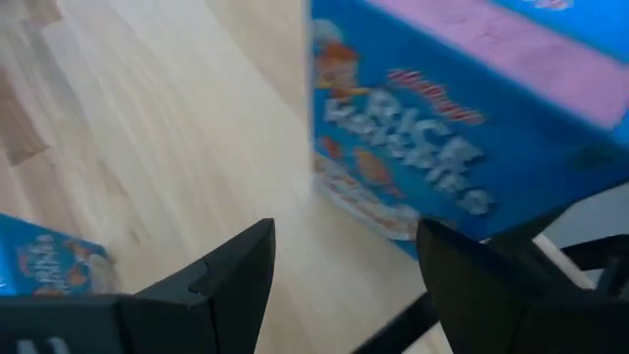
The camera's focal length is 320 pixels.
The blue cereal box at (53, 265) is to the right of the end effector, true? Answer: nope
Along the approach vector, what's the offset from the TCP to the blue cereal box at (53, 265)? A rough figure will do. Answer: 9 centimeters
